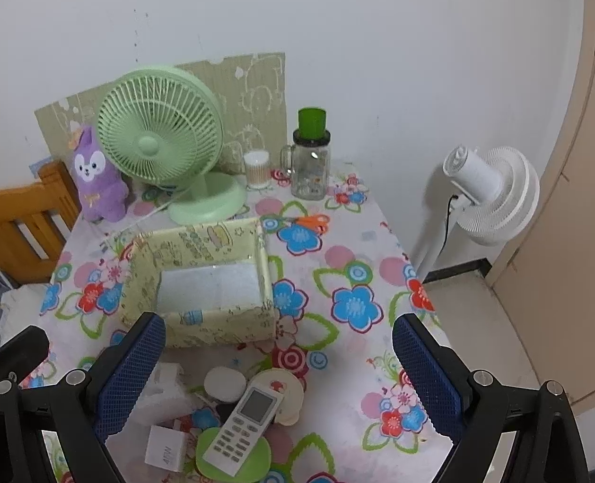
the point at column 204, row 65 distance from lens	489 millimetres.
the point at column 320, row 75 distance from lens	556 millimetres.
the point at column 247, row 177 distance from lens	627 millimetres.
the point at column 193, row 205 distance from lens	570 millimetres.
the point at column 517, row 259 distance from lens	1073 millimetres.
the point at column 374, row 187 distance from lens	813 millimetres.
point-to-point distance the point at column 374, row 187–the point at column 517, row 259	883 millimetres.
